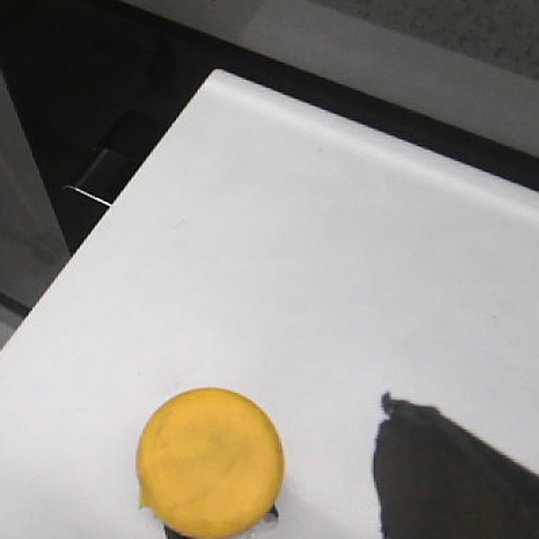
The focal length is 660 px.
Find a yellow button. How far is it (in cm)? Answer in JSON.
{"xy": [210, 457], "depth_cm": 16.9}
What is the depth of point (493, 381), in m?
0.251
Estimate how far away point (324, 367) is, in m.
0.257
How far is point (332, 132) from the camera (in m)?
0.310
